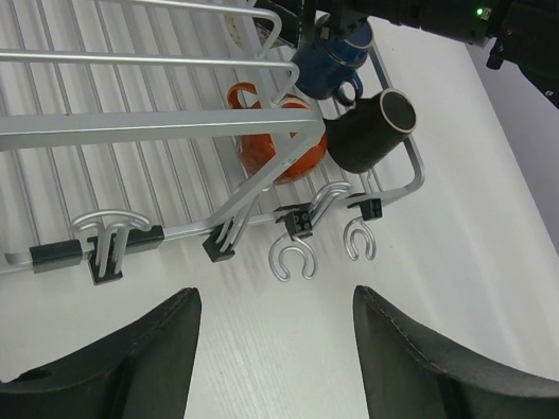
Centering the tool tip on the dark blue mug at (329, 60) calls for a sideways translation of 5.3 cm right.
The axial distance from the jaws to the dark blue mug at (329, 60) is 32.7 cm.
